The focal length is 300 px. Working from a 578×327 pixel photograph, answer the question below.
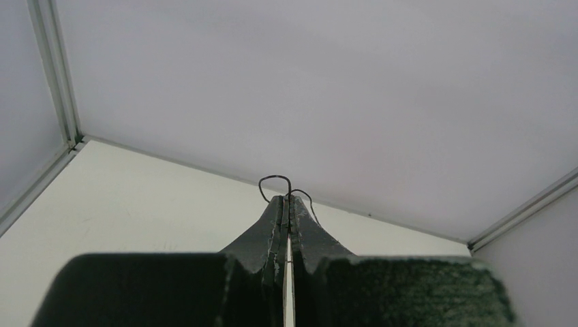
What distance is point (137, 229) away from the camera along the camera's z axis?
608 mm

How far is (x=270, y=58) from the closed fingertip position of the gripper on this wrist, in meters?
0.486

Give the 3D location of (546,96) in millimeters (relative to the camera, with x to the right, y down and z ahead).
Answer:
(515, -144, 593)

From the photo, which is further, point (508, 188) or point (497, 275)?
point (497, 275)

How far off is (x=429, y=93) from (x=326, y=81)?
21.4cm

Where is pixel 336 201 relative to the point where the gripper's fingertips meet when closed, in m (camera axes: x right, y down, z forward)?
(0.125, 0.080, 0.689)

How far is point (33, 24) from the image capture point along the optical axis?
531mm

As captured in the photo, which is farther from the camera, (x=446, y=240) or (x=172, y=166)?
(x=446, y=240)

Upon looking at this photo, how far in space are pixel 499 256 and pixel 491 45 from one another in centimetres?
64.1

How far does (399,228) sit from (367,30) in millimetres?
579

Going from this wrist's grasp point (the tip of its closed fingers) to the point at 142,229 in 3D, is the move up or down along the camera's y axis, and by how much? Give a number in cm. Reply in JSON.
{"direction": "down", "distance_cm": 11.2}

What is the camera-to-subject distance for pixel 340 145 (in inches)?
27.84

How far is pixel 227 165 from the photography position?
0.772m

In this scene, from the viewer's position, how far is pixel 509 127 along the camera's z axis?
2.116ft

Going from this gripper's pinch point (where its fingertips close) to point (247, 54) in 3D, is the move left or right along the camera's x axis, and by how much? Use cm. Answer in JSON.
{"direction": "left", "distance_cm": 8.7}

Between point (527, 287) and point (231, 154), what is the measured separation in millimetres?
847

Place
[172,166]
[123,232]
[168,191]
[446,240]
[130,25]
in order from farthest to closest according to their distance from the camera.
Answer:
[446,240] → [172,166] → [168,191] → [123,232] → [130,25]

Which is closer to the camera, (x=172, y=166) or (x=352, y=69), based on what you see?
(x=352, y=69)

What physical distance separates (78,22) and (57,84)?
15.3 centimetres

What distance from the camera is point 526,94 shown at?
0.592 m

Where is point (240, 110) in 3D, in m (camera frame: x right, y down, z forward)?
(-0.117, -0.127, 0.660)

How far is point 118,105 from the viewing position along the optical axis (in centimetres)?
66.9

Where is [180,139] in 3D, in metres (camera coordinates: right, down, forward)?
(-0.275, -0.067, 0.726)

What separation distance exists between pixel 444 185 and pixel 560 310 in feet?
1.247

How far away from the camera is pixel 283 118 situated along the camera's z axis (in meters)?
0.668

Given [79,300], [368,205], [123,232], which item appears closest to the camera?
[79,300]

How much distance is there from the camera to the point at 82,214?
0.593 metres
